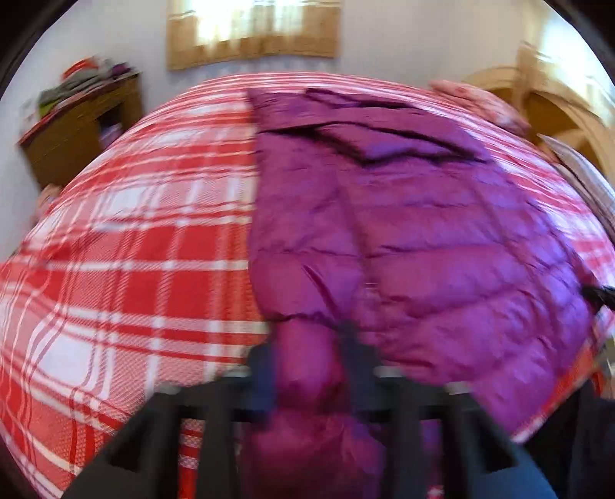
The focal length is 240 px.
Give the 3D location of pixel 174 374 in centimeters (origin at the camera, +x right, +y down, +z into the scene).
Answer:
(-7.4, 6.0, 10.4)

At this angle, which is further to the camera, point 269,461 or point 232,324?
point 232,324

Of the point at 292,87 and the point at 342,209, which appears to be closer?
the point at 342,209

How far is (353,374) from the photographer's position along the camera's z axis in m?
0.075

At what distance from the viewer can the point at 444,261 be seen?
141 millimetres

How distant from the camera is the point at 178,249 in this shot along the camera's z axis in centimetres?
15.7

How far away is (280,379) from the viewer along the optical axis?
8.5 cm

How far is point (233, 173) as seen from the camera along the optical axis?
22.1cm

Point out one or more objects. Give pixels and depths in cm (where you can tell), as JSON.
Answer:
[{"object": "bed", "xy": [127, 238], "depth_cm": 16.0}, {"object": "wooden cabinet", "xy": [82, 130]}]

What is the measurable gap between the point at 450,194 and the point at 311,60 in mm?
2254

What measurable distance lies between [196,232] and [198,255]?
2.5cm

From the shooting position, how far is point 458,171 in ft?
0.725

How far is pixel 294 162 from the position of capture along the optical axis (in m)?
0.210

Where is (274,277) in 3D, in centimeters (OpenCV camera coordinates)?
(-1.9, 0.7, 12.6)

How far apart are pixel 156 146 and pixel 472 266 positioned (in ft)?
1.347

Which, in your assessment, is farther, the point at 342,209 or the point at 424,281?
the point at 342,209

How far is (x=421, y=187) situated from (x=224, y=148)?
0.230 metres

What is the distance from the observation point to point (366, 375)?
0.243 ft
